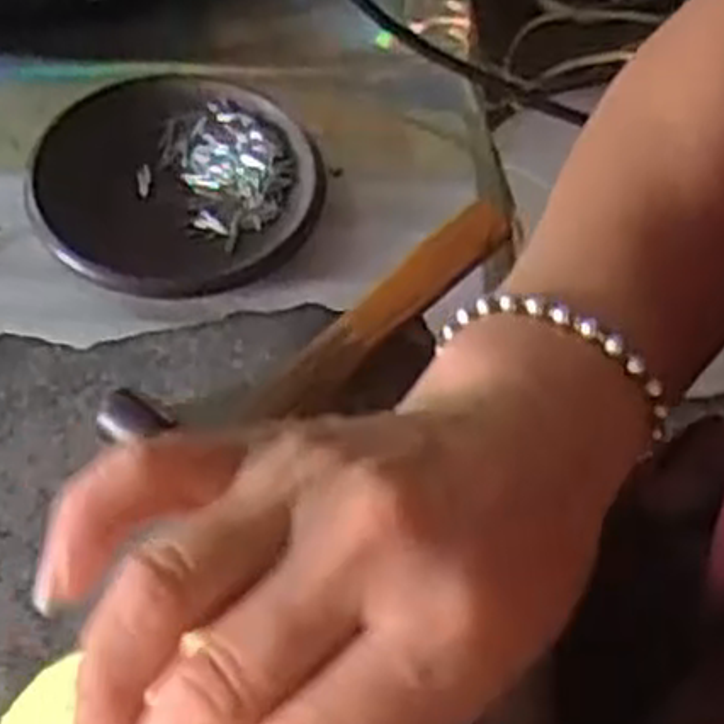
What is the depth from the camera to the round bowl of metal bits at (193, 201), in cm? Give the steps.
Edge pixels: (26, 187), (325, 187)
True size across the line of sight ≈ 11.8 cm
Size in pixels = 325 - 26 = 299 px
Focal length ≈ 1270 px
Distance from the camera = focal length * true size / size in pixels = 1270 * 11.8 / 299 = 50.1 cm
